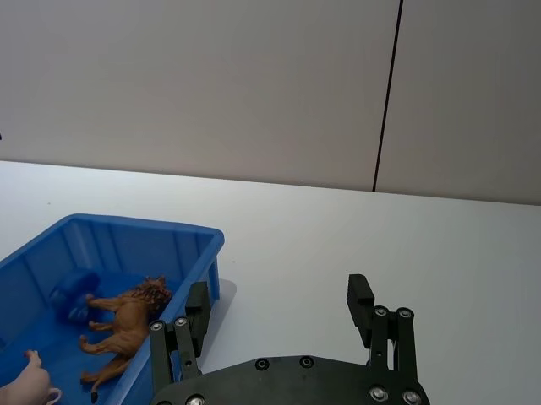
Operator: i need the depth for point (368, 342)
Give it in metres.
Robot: 0.143 m from the camera.
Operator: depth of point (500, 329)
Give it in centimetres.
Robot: It's about 30.6 cm away.
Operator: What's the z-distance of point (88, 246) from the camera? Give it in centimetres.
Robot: 36.3 cm from the camera.
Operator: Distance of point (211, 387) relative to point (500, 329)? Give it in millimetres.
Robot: Around 311 mm.
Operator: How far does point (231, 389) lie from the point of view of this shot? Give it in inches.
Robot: It's roughly 4.2 in from the lens.
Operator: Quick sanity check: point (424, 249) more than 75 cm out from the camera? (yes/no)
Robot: no
